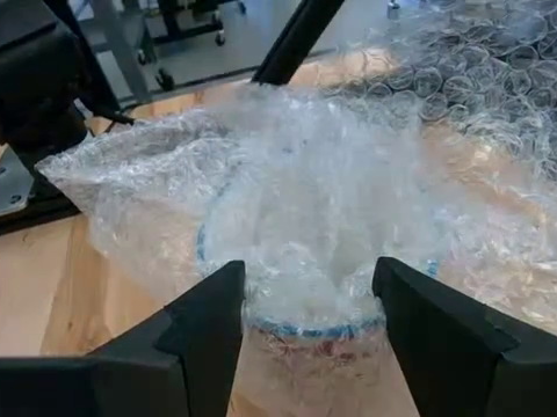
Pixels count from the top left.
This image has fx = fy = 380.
dist the bunched bubble wrap at <308, 304> to the point at <73, 394>? Roughly is fine. -> ~8 centimeters
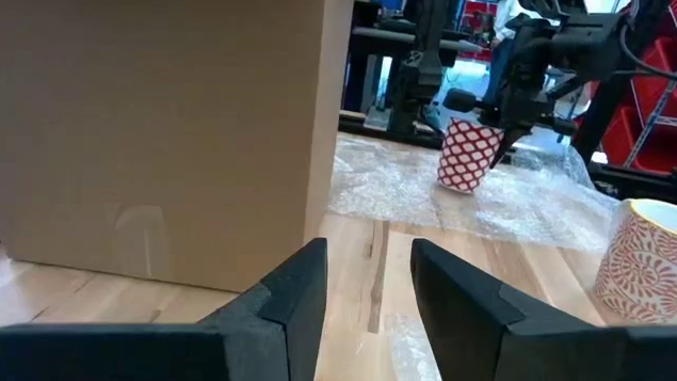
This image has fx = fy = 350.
dist the point at <180, 179> to the red-and-white mug at <467, 155>? Roughly is fine. -> ~41 centimeters
